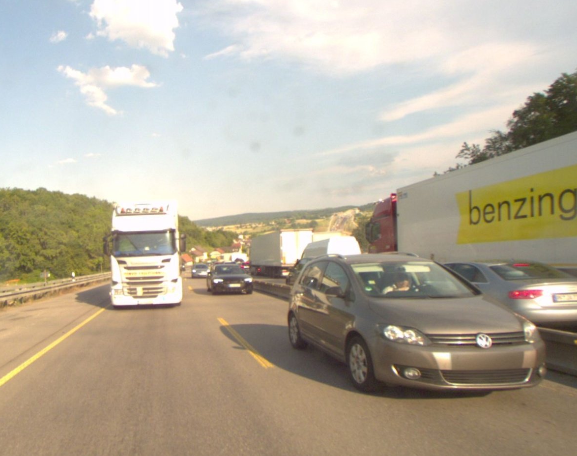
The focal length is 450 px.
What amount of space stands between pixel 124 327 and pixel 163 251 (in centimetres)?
495

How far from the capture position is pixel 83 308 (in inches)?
623

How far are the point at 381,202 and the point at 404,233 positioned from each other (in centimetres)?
211

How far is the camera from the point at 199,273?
43.0 meters

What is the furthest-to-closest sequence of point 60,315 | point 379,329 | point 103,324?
point 60,315 > point 103,324 > point 379,329

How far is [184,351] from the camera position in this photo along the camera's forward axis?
802cm

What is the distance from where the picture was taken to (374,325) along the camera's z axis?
19.6 ft

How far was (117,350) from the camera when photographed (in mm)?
7950

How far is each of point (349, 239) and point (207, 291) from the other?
8655 millimetres

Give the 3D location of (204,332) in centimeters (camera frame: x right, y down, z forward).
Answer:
(-196, 242, 1016)

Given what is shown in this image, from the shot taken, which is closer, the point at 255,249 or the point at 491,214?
the point at 491,214

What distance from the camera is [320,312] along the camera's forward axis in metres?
6.62

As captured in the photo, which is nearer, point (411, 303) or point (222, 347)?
point (411, 303)

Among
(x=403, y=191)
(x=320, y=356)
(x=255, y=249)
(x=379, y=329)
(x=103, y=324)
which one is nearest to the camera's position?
(x=379, y=329)

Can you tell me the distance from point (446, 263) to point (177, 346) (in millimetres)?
9718

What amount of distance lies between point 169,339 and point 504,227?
8.94 metres

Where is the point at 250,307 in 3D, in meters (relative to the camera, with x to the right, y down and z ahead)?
(-1.41, 2.78, 15.88)

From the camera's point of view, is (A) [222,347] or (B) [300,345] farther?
(A) [222,347]

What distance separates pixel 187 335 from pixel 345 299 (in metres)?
3.85

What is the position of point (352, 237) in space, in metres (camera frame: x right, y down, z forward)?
(3.23, 0.62, 27.69)

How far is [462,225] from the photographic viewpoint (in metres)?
14.8

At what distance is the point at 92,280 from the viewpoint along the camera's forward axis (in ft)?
106

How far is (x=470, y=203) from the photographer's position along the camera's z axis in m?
14.6
